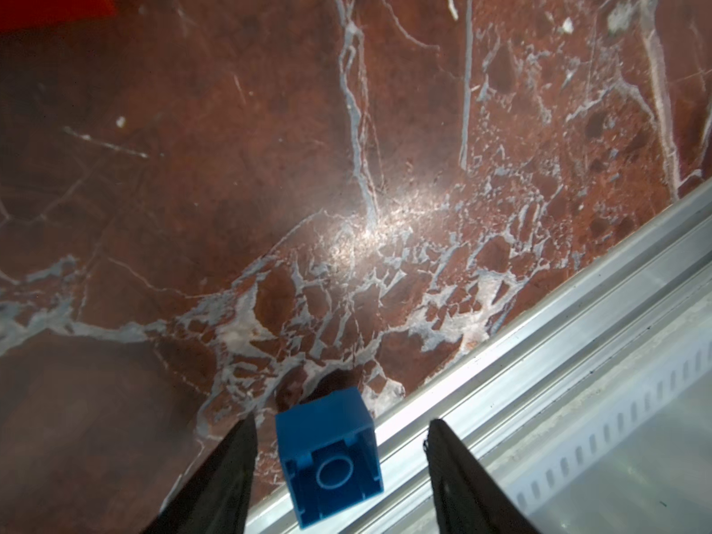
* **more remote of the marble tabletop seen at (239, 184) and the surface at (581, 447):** the surface at (581, 447)
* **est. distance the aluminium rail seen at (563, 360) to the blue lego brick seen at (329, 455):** 13.2 centimeters
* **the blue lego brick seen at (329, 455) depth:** 10.1 centimeters
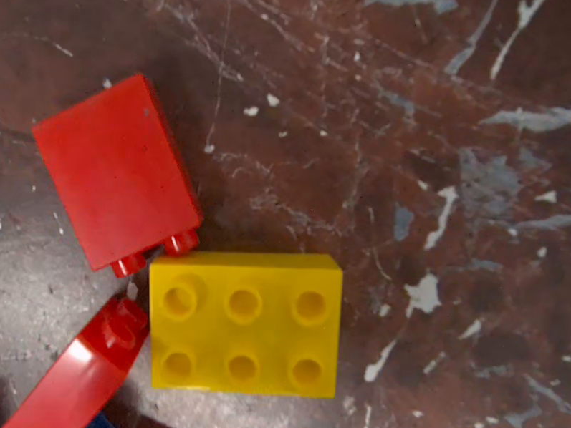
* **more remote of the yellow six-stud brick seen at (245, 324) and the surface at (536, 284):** the surface at (536, 284)
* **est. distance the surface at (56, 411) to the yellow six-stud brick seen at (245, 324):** 5.1 centimeters
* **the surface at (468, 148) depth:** 14.1 centimeters
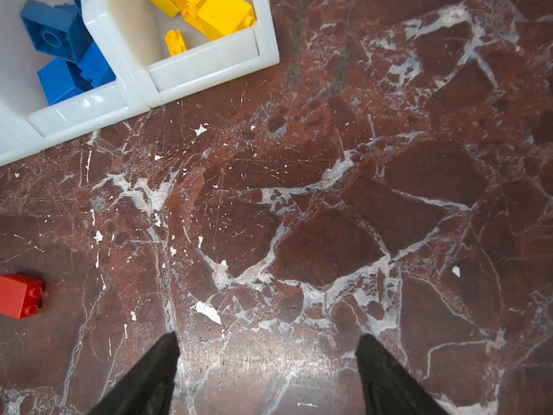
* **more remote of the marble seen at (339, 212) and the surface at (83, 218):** the surface at (83, 218)
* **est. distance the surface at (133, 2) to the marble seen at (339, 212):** 24.6 centimeters
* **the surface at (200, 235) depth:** 22.4 centimeters
